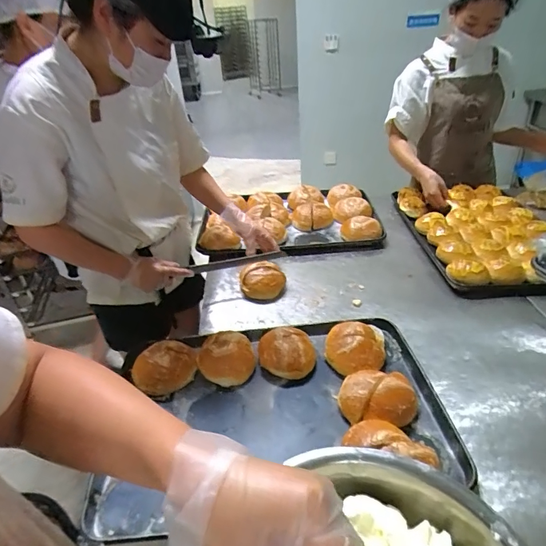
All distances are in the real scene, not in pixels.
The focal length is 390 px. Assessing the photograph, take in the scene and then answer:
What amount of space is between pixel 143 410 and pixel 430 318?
2.618 feet

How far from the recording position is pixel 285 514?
20.7 centimetres

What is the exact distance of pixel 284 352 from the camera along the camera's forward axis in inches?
31.59

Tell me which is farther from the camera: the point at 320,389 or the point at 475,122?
the point at 475,122

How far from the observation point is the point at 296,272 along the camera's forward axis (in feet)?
3.764

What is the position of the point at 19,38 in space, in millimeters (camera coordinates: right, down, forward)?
(-644, -597, 986)

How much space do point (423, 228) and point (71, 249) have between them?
1005mm

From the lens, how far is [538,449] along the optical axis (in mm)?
638

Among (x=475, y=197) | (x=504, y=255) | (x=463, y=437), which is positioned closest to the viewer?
(x=463, y=437)

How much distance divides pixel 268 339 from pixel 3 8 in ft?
3.289

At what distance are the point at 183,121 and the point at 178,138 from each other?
0.047 m

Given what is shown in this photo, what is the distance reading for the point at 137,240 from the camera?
96.2 cm

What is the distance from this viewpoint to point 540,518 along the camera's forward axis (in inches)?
21.94

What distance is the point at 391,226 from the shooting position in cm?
131.7

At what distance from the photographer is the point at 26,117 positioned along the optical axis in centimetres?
71.6

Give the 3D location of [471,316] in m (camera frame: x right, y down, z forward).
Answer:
(0.477, 0.105, 0.932)

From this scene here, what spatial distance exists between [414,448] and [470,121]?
4.039 ft

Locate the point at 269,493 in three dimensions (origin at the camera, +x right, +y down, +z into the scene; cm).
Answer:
(-0.2, 12.2, 21.6)

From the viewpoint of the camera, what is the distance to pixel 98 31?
0.742 m

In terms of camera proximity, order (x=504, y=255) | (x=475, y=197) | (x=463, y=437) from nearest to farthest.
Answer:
(x=463, y=437) < (x=504, y=255) < (x=475, y=197)

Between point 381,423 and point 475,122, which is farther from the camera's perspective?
point 475,122

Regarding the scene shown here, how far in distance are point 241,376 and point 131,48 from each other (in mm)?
677

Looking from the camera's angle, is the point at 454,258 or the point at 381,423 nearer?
the point at 381,423
